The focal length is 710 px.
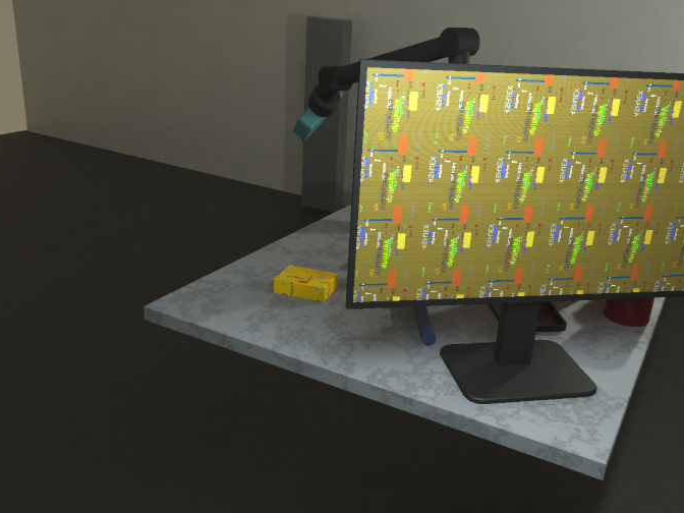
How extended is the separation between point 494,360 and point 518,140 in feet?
1.229

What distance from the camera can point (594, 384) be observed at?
3.635ft

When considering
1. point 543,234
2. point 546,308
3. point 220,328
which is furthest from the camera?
point 546,308

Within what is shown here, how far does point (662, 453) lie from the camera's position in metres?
2.197

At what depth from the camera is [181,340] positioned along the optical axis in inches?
107.47

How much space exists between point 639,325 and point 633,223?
325 mm

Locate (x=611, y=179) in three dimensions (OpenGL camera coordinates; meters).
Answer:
(0.400, 0.114, -1.043)

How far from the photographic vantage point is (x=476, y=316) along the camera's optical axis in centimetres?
133.5

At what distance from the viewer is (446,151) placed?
3.218 ft

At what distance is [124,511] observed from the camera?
6.185 feet

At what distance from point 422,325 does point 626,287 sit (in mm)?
343

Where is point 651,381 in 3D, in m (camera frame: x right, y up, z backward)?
(1.152, -0.464, -2.600)

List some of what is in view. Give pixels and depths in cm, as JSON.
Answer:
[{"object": "monitor", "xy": [529, 200], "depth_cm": 103.2}, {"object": "box", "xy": [305, 283], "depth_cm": 136.1}]

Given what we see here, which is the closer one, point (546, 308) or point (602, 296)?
point (602, 296)

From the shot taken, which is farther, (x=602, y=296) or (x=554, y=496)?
(x=554, y=496)

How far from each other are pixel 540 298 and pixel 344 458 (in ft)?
3.893

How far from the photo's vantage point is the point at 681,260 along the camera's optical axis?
112.0cm

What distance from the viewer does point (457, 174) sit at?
99.7 centimetres
